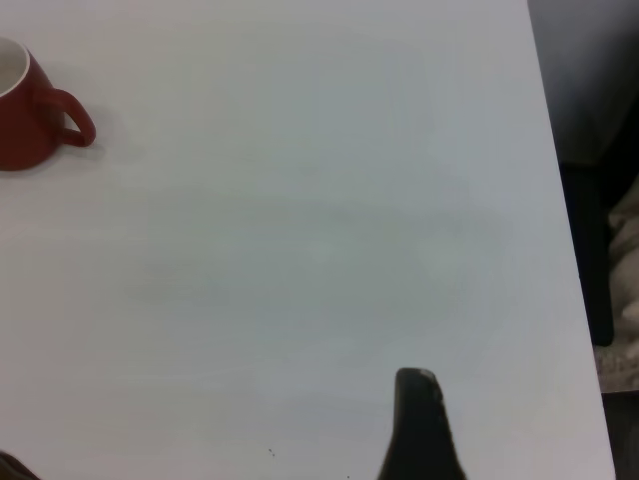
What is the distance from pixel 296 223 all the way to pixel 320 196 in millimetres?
37

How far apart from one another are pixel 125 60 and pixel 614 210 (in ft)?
2.478

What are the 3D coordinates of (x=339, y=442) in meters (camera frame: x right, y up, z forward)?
(0.019, -0.146, 0.450)

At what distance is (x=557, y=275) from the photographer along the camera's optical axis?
52.6 centimetres

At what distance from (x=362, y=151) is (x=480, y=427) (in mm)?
266

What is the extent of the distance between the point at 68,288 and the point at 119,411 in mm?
112

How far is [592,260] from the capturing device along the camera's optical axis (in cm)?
89.2

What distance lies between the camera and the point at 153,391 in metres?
0.460

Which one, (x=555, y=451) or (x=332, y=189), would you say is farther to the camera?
(x=332, y=189)

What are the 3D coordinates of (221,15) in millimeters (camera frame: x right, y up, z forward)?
(-98, 243, 648)

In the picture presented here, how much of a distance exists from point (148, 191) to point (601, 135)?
92.3 cm

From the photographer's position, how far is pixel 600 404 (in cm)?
47.5

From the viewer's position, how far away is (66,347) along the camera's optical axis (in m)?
0.472

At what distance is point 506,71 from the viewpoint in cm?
63.5

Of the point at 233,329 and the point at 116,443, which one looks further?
the point at 233,329

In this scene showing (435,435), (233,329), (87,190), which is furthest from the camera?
(87,190)

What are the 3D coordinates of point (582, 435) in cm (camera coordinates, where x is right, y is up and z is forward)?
(20.3, -14.4, 46.3)

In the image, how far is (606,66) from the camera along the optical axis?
3.285 feet

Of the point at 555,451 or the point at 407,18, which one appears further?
the point at 407,18

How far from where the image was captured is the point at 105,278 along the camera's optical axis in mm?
501

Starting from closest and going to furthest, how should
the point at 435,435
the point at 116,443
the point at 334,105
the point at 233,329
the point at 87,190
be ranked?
the point at 435,435
the point at 116,443
the point at 233,329
the point at 87,190
the point at 334,105

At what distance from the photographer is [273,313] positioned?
1.623 feet

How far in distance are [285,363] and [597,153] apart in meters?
0.949
